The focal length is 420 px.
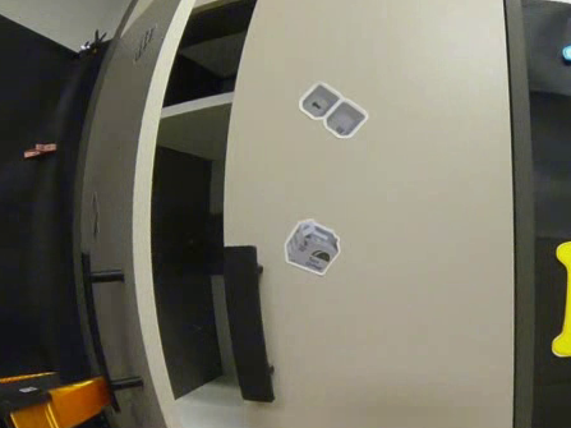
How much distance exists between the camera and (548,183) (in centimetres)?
79.1

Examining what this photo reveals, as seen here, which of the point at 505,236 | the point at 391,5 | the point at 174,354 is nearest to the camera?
the point at 505,236

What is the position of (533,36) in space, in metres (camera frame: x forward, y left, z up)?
(0.857, -0.584, 0.570)

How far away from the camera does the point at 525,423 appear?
26.0cm

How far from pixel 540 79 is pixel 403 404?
932 mm

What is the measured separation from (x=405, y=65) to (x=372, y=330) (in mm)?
262

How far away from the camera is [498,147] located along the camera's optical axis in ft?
0.959

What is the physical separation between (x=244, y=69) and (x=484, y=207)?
0.282 m

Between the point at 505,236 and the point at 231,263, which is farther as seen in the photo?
the point at 231,263

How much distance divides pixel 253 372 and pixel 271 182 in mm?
189

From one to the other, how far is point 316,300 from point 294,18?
0.316 meters

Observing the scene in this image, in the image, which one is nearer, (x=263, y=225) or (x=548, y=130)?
(x=263, y=225)

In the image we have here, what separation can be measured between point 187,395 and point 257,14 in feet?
2.019

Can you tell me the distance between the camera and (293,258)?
356 mm

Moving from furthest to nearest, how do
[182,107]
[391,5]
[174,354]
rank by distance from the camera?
[174,354] → [182,107] → [391,5]

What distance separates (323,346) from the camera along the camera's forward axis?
1.114 feet

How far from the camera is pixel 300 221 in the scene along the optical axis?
35.6cm

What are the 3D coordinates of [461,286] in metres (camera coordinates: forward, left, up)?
(0.295, -0.137, -0.065)

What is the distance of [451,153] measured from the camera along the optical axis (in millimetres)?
309

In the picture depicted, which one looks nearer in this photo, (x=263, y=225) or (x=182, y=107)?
(x=263, y=225)

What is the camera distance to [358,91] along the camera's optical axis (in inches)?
13.75

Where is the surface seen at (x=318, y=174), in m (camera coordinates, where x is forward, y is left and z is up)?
(0.354, -0.028, 0.038)

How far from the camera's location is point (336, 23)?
370 mm
